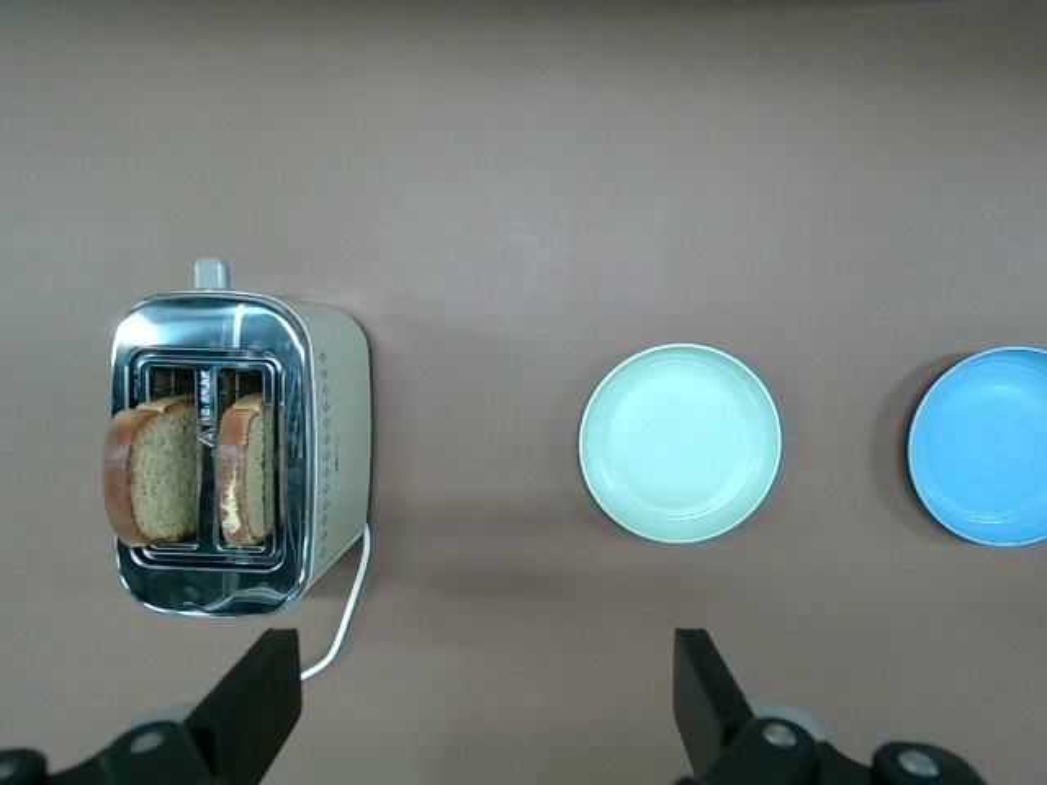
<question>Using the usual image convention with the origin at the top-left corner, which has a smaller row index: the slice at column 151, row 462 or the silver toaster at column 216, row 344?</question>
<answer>the silver toaster</answer>
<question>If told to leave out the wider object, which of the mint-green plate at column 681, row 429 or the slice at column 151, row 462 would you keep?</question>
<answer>the slice</answer>
